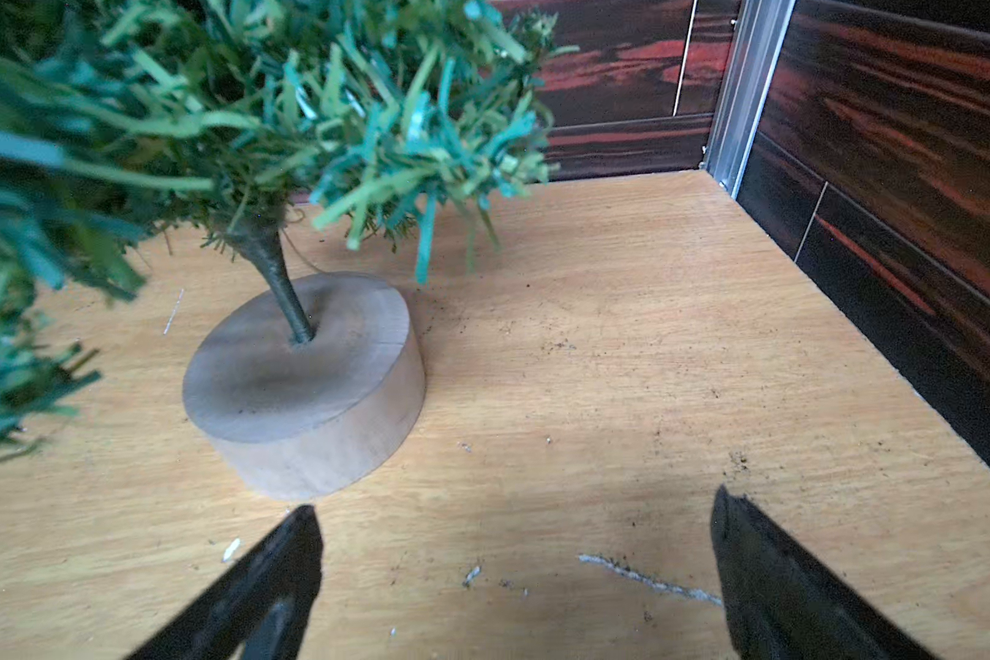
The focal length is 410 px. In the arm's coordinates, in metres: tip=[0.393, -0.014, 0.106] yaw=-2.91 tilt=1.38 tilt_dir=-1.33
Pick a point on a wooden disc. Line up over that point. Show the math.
Wooden disc: at (303, 413)
Where the gripper would land: (525, 655)
Gap right in the image ≈ -0.094 m
Gap up in the image ≈ 0.066 m
Image right, in the arm's axes = (cos(yaw), sin(yaw)) = (cos(-2.91), sin(-2.91)) = (-0.973, -0.230)
Image up, in the arm's axes = (-sin(yaw), cos(yaw)) = (0.230, -0.973)
Move = gap right × image right + gap up × image up = -0.094 × (-0.973, -0.230) + 0.066 × (0.230, -0.973) = (0.107, -0.043) m
Goal = tip + move = (0.393, -0.014) + (0.107, -0.043) = (0.500, -0.057) m
Length of the move = √(0.107² + (-0.043)²) = 0.115 m
Lined up already (within 0.02 m)? 0.115 ≥ 0.02, so no
